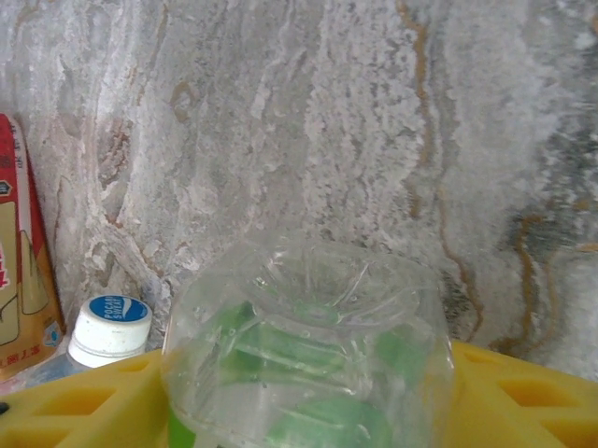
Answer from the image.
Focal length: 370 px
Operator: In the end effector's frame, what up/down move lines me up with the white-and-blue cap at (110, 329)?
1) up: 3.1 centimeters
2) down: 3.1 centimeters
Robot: 2
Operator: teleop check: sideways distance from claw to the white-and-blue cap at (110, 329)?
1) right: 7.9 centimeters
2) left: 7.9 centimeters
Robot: 2
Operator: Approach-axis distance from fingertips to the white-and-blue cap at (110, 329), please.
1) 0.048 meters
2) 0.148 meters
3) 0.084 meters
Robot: 1
